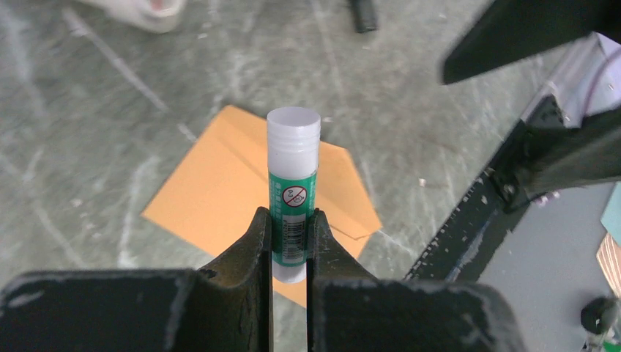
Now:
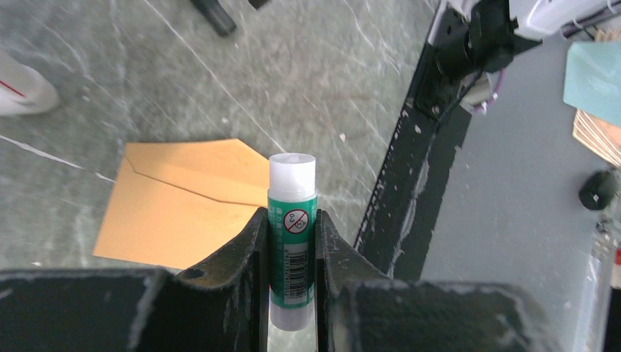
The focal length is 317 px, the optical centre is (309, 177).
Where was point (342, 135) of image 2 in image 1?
[422, 179]
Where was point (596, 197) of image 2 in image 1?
[597, 321]
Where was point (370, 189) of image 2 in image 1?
[425, 243]
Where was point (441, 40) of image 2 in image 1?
[533, 123]
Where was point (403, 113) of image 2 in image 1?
[478, 179]
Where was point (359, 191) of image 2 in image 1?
[416, 241]
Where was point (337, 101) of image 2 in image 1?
[430, 144]
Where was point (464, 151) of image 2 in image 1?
[513, 237]
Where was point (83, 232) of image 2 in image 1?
[140, 185]
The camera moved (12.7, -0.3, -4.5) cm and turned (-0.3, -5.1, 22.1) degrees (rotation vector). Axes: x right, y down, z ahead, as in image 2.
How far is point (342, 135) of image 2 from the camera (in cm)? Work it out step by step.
Same point in image 1: (422, 179)
Lens distortion: small
Corrected for the turn = (422, 179) rotated by (0.3, 5.1, -22.1) degrees = (446, 128)
Parallax in x = 446 - 342 = 104 px
Pixels from centre = 446 - 309 = 137 px
Depth = (focal length × move right - pixels from centre × move ahead) / parallax = (317 × 12.7 - 137 × (-4.5)) / 104 = (4025.9 - (-616.5)) / 104 = 4642.4 / 104 = 44.6 cm
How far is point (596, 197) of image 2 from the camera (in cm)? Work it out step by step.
Same point in image 1: (597, 321)
Lens distortion: small
Corrected for the turn = (597, 321) rotated by (0.3, 5.1, -22.1) degrees = (690, 197)
Parallax in x = 690 - 596 = 94 px
Pixels from centre = 690 - 309 = 381 px
Depth = (focal length × move right - pixels from centre × move ahead) / parallax = (317 × 12.7 - 381 × (-4.5)) / 94 = (4025.9 - (-1714.5)) / 94 = 5740.4 / 94 = 61.1 cm
